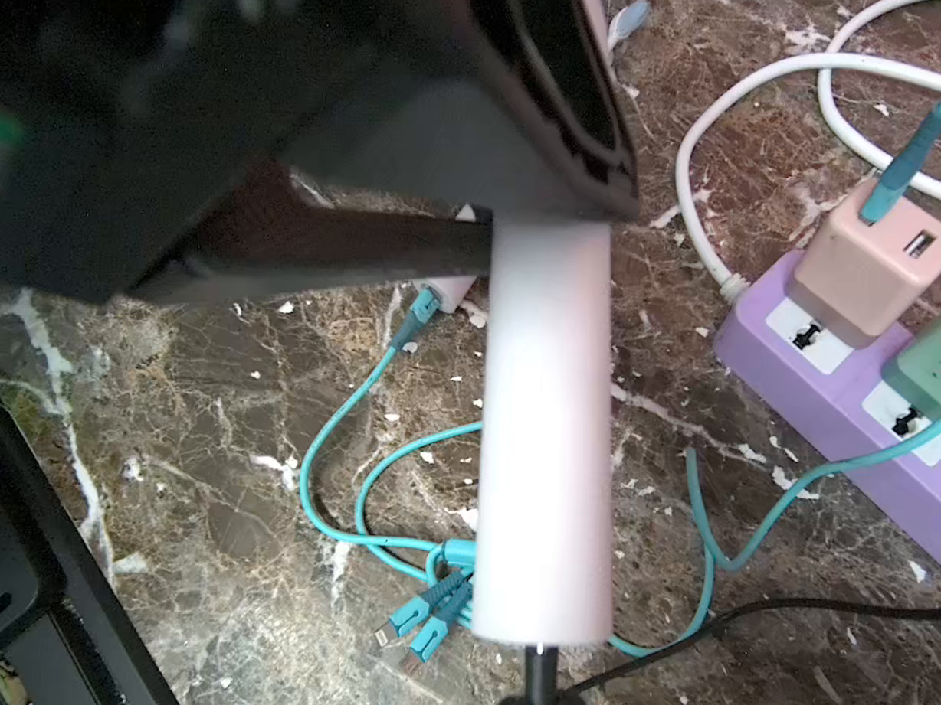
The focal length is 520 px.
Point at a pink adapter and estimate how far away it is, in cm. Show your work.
Pixel: (870, 264)
Opposite edges: (822, 224), (915, 299)
Apparent size = sqrt((915 - 822)^2 + (299 - 224)^2) = 119 px
True size ≈ 3.9 cm
Depth = focal length * true size / apparent size = 520 * 3.9 / 119 = 17.0 cm
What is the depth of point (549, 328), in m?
0.088
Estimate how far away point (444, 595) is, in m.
0.207
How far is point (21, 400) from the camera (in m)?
0.251
